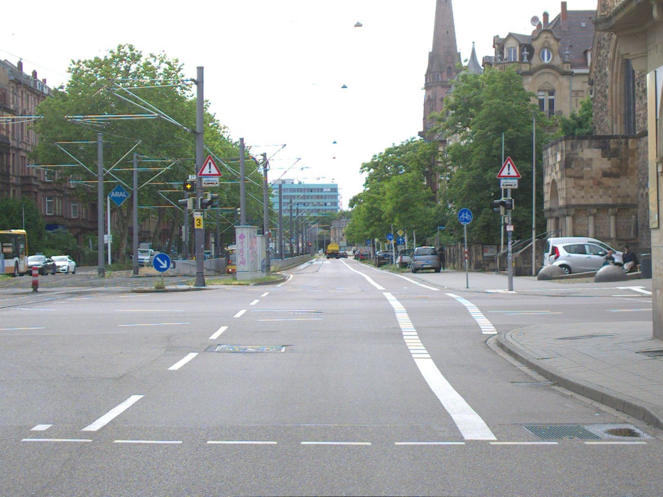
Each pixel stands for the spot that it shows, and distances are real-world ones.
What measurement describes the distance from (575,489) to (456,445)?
210 centimetres

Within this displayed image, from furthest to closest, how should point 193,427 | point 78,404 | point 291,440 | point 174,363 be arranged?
point 174,363 > point 78,404 > point 193,427 > point 291,440

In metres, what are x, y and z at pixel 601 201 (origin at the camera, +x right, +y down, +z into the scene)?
(13.40, -2.33, 70.26)

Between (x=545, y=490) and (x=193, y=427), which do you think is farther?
(x=193, y=427)

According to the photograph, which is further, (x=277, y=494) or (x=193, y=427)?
(x=193, y=427)

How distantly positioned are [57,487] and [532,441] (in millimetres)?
3982

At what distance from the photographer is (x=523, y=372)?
18210 millimetres

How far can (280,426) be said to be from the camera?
1187cm

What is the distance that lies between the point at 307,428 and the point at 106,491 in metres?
3.27

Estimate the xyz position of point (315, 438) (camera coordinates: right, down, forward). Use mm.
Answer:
(-126, 1484, 11176)

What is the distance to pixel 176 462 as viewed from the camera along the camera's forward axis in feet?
32.1

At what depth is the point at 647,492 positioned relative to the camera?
340 inches

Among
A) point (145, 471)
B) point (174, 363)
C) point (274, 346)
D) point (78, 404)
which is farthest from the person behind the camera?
point (274, 346)

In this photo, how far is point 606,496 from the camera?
851 centimetres

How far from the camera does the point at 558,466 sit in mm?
9726

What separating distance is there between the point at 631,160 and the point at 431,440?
61113mm

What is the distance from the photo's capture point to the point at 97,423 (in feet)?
39.5

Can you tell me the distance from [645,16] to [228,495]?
1307 centimetres

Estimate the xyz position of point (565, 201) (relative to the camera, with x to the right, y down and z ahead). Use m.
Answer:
(12.42, -2.49, 75.47)

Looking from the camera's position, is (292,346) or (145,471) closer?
(145,471)

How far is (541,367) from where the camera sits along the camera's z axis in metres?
18.7

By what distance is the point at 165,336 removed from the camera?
23.4 metres

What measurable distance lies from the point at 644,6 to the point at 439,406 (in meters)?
8.02
